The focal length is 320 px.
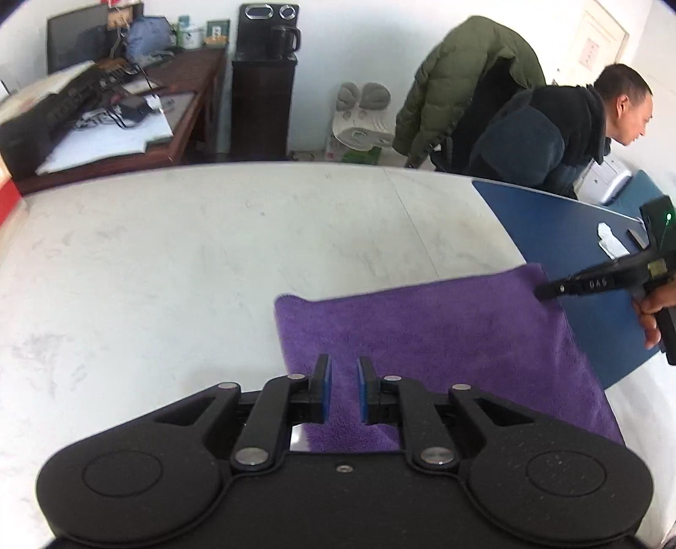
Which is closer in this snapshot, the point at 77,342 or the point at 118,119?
the point at 77,342

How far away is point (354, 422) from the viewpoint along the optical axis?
8.89 inches

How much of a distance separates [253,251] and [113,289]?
15.8cm

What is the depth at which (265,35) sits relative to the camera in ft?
4.018

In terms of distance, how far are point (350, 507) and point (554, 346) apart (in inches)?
14.77

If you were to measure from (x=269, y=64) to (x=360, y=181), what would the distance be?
127.5 centimetres

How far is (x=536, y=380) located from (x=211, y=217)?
413 millimetres

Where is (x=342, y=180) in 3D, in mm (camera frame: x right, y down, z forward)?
(0, -158, 440)

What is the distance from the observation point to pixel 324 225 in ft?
1.219

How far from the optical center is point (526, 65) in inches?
30.17

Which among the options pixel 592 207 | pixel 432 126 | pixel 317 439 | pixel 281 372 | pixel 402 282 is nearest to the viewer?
pixel 317 439

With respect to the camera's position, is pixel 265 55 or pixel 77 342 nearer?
pixel 77 342

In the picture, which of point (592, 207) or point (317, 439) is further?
point (592, 207)

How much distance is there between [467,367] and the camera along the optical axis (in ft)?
0.922

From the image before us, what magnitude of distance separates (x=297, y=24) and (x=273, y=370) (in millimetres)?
1843

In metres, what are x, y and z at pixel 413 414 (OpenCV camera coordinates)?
(0.019, 0.034, 0.079)

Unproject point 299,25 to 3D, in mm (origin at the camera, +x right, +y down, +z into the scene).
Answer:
(-241, -1453, 1284)

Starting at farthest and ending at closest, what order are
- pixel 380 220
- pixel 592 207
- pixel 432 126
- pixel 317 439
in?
pixel 432 126 > pixel 592 207 > pixel 380 220 > pixel 317 439

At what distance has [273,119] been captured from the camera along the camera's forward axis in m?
1.470

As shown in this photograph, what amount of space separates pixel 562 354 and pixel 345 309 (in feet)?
0.893

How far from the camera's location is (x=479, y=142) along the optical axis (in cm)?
86.8

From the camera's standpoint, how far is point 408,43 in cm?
146.2

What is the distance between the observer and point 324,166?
456mm
